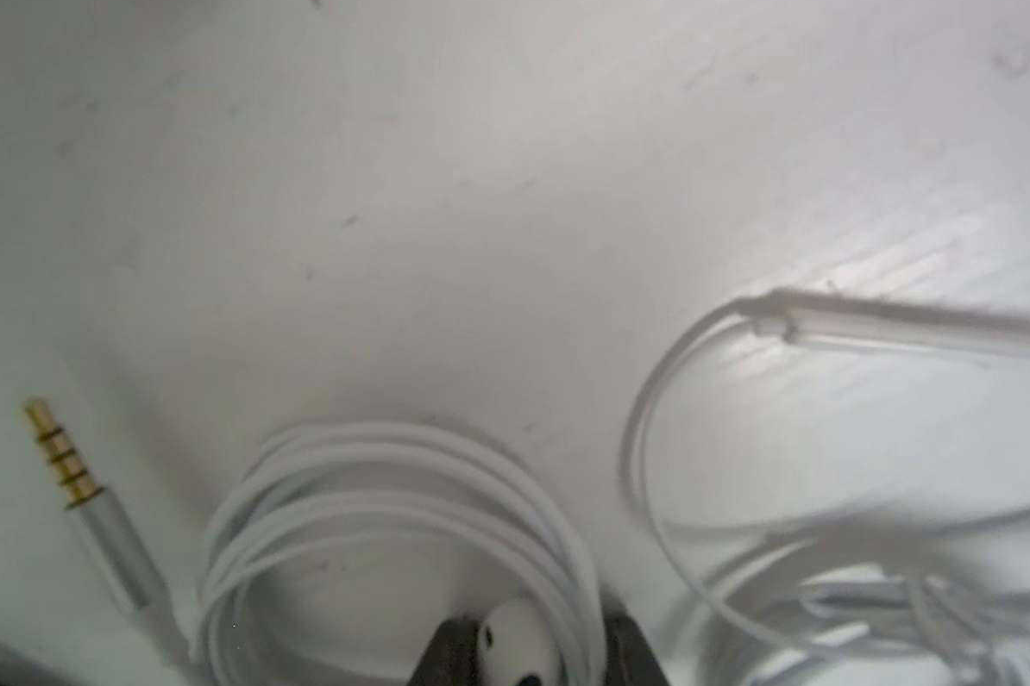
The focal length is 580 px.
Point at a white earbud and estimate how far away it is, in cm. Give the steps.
Pixel: (519, 667)
Endpoints: (479, 669), (562, 657)
Apparent size = sqrt((562 - 479)^2 + (669 - 657)^2) = 84 px
Real size: about 1.2 cm
Depth = focal length * real size / apparent size = 580 * 1.2 / 84 = 8.3 cm
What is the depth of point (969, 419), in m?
0.079
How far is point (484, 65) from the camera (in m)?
0.067
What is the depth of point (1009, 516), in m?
0.084
